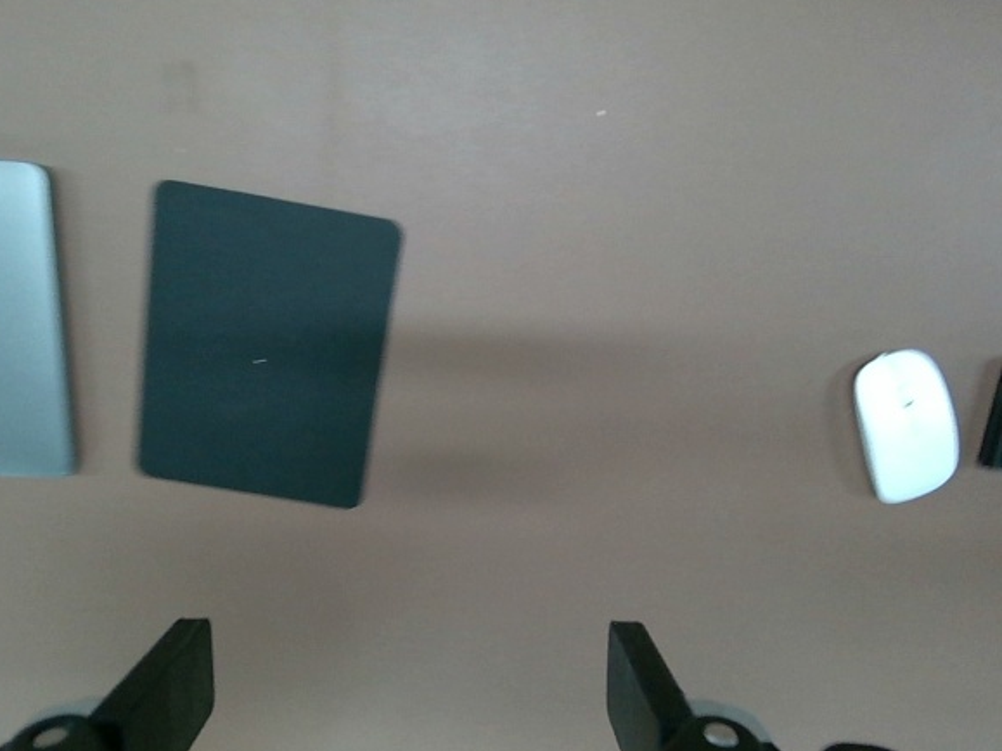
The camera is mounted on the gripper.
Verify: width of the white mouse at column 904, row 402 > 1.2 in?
yes
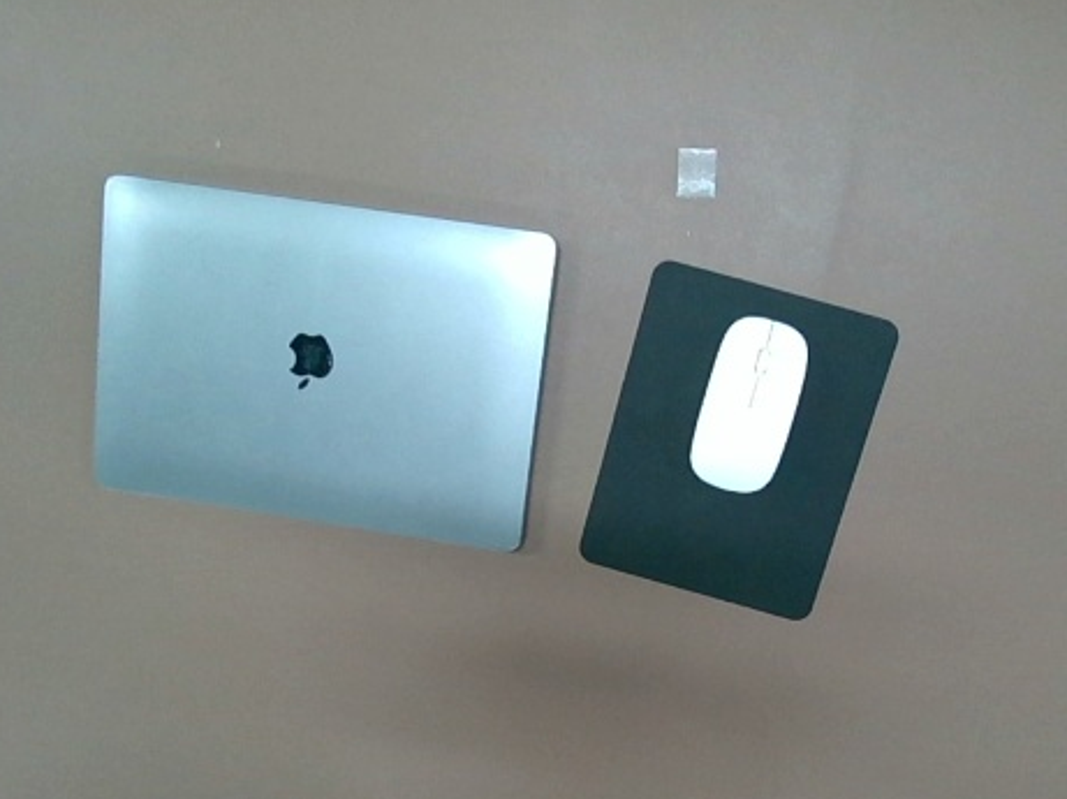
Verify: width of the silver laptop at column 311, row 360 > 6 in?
yes
